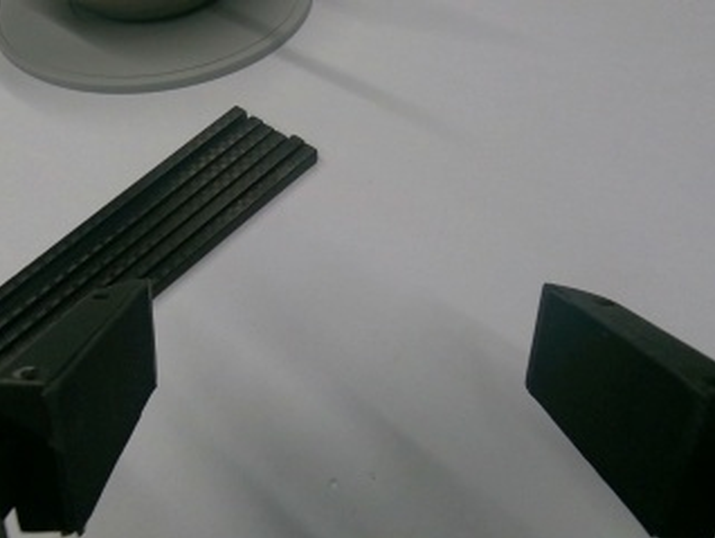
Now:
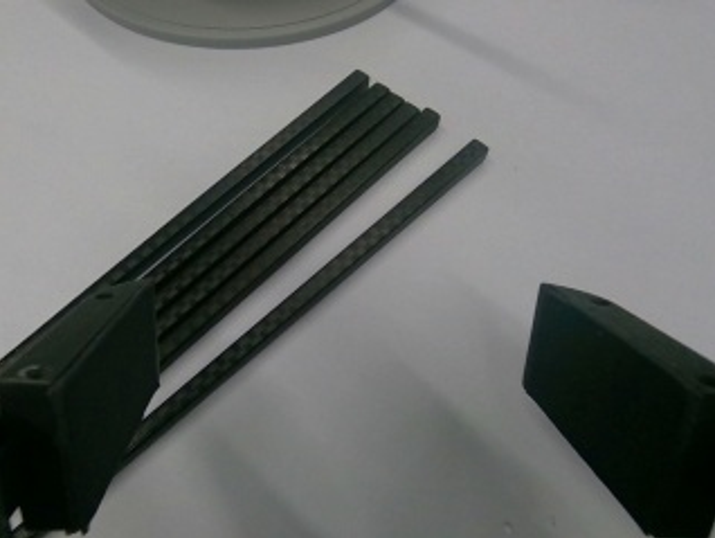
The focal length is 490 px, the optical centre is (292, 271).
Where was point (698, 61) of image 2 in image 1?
[530, 89]
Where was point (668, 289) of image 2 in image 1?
[492, 275]
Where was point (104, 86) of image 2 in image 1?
[12, 129]
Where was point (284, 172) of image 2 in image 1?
[164, 194]
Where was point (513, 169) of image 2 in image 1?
[367, 183]
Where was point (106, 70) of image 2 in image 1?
[16, 116]
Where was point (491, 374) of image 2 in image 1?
[334, 355]
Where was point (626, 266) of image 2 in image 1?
[458, 258]
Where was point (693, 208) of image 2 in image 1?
[518, 208]
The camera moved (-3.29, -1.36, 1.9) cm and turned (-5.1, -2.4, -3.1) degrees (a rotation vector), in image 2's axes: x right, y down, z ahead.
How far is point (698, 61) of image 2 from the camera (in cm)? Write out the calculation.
In image 1: (530, 89)
Lens distortion: small
Without the rotation = (530, 89) rotated by (5.1, 2.4, 3.1) degrees = (577, 47)
Disparity in x = 577 - 698 = -121 px
Pixels from centre = 577 - 292 = 285 px
Depth = (focal length * move right - pixels from centre * move ahead) / disparity = (490 * (-3.29) - 285 * 1.9) / (-121) = (-1612.1 - 541.5) / (-121) = -2153.6 / (-121) = 17.8 cm
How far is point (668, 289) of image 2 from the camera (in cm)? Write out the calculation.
In image 1: (492, 275)
Lens distortion: small
Without the rotation = (492, 275) rotated by (5.1, 2.4, 3.1) degrees = (518, 243)
Disparity in x = 518 - 668 = -150 px
Pixels from centre = 518 - 292 = 226 px
Depth = (focal length * move right - pixels from centre * move ahead) / disparity = (490 * (-3.29) - 226 * 1.9) / (-150) = (-1612.1 - 429.4) / (-150) = -2041.5 / (-150) = 13.6 cm
